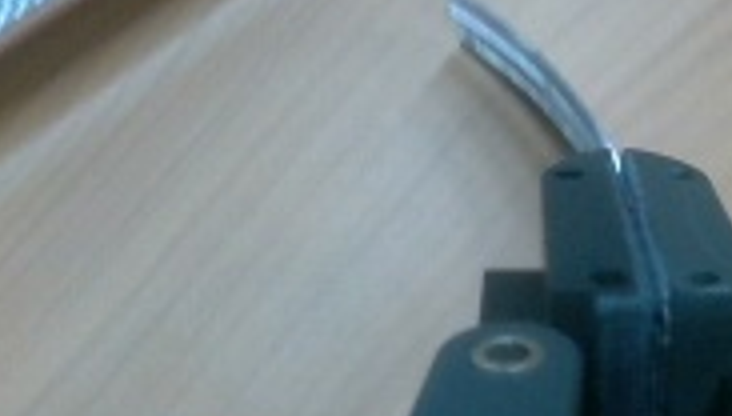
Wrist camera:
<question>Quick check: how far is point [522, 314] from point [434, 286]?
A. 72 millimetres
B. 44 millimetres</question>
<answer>B</answer>
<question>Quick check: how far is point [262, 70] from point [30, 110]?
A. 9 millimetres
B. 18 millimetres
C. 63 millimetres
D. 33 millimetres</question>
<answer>D</answer>
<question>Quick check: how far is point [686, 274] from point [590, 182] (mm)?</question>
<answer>23 millimetres.</answer>
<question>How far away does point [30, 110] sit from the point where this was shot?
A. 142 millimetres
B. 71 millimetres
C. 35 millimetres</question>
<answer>A</answer>
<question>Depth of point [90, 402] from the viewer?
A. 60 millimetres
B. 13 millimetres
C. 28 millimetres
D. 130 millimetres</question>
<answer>D</answer>
